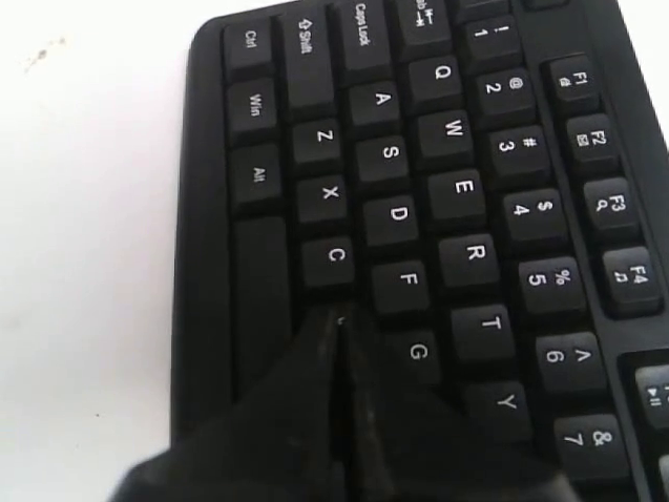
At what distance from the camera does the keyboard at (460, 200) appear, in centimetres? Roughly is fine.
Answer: Roughly 14 centimetres
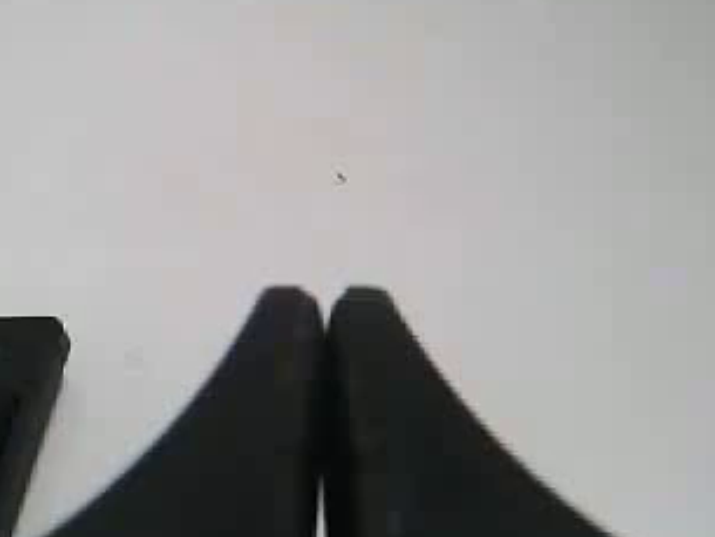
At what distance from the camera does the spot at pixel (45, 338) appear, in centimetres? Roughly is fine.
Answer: Roughly 36 centimetres
